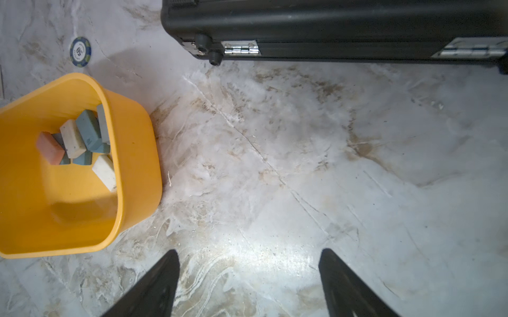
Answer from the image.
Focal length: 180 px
What move in the plane at right angles to the fingers makes the tool tip face the poker chip @ (80, 46) head-on? A rough figure will do. -> 25 cm to the left, 11 cm up
What lateral correction lines the TCP up with the off-white eraser @ (73, 140)? A rough figure will do. -> 24 cm to the left
Teleop check — nudging the hand 30 cm forward, would it still be short of the off-white eraser @ (73, 140)? -> No
